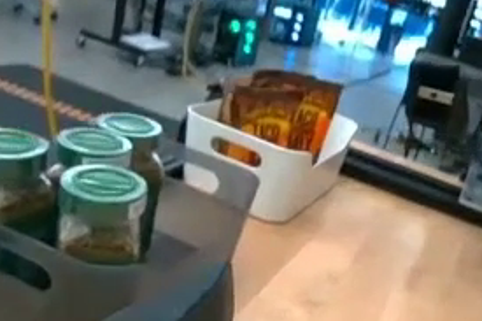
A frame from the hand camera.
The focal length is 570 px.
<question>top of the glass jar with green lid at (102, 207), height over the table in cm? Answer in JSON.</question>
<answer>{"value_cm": 11.1}</answer>
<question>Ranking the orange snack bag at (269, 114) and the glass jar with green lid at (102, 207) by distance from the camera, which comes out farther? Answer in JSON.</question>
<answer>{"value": "orange snack bag"}</answer>
